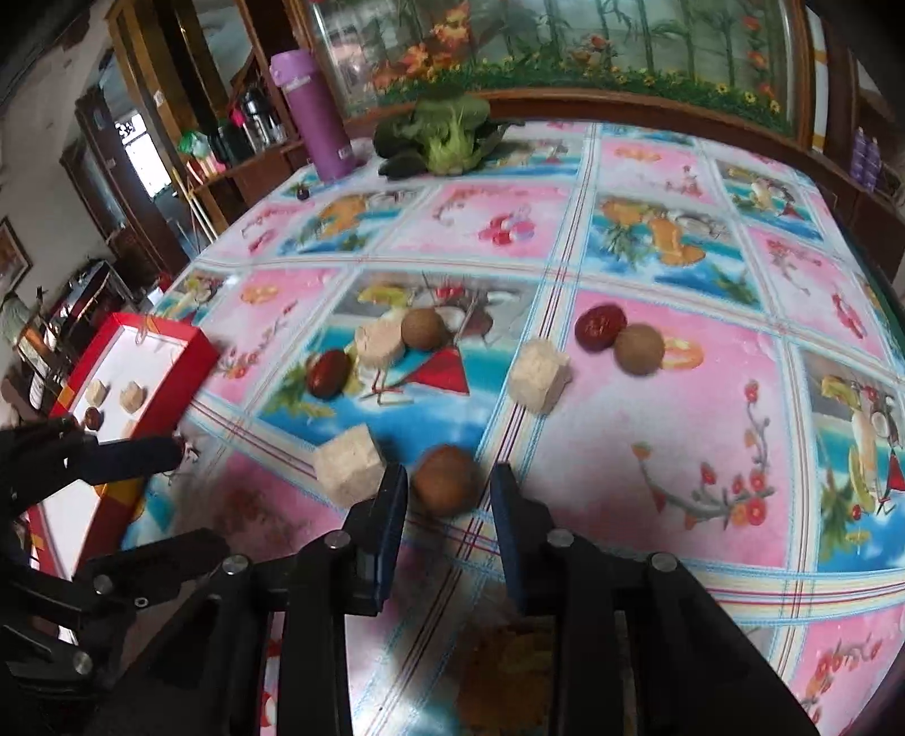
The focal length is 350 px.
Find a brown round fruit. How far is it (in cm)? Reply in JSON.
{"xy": [447, 479], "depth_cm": 11.2}
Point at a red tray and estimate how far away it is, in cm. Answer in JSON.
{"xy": [195, 363], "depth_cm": 19.8}
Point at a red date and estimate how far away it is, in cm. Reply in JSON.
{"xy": [328, 374], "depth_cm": 16.5}
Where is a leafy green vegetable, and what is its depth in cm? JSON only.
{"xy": [447, 139], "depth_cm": 28.7}
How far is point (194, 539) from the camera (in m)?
0.081
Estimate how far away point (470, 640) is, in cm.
9.3
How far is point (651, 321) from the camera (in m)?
0.156
